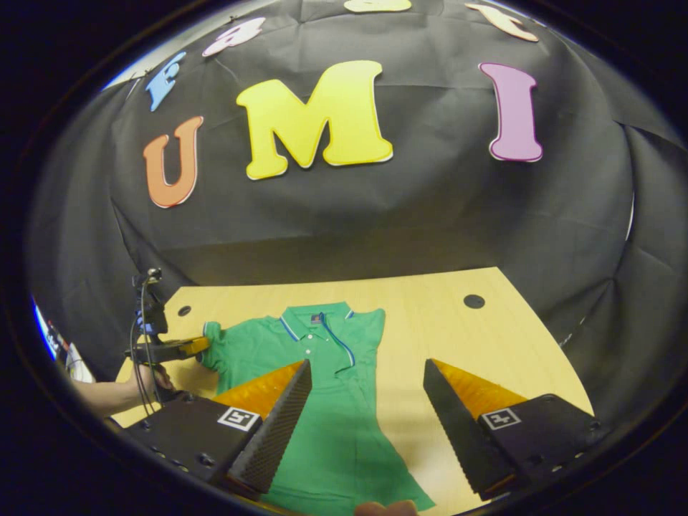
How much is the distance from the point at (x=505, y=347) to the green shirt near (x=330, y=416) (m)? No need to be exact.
~0.35 m.
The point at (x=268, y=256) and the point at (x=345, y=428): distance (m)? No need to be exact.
~0.49 m.
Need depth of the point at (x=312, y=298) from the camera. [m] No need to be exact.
~0.59 m.
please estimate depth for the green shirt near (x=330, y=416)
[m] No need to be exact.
~0.27 m.
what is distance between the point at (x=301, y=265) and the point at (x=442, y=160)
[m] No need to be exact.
~0.45 m.
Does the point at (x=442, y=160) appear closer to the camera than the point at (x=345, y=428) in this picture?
No.
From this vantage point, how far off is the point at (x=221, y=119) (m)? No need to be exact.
~0.42 m.
